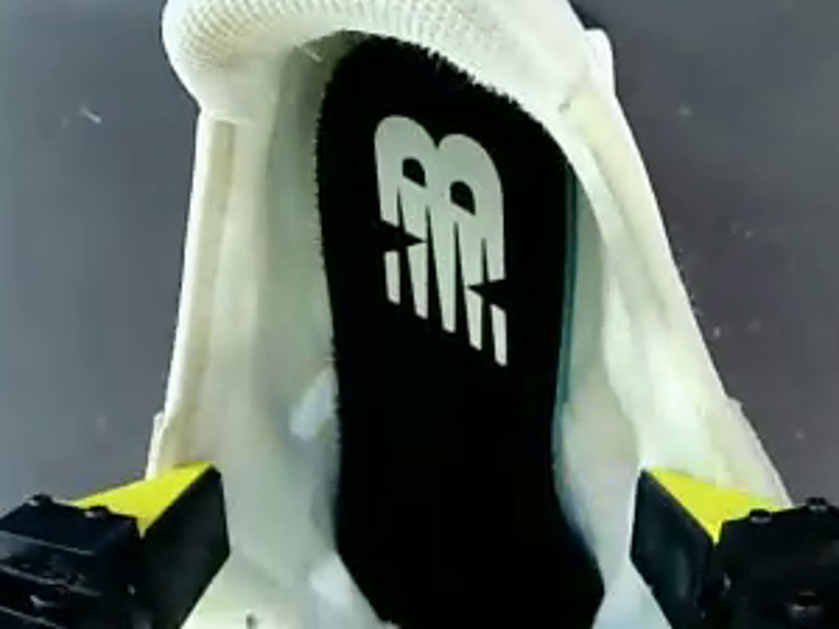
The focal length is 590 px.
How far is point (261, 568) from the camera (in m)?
0.108
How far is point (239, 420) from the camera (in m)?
0.107
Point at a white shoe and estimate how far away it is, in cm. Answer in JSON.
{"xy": [395, 308], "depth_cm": 12.9}
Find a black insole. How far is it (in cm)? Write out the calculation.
Location: (507, 566)
Edge pixels: (337, 366), (563, 349)
Size in the image = sqrt((563 - 337)^2 + (366 - 349)^2) = 227 px
Real size: about 5.0 cm
Distance from the camera = focal length * real size / size in the image = 590 * 5.0 / 227 = 13.0 cm
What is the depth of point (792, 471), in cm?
17.6
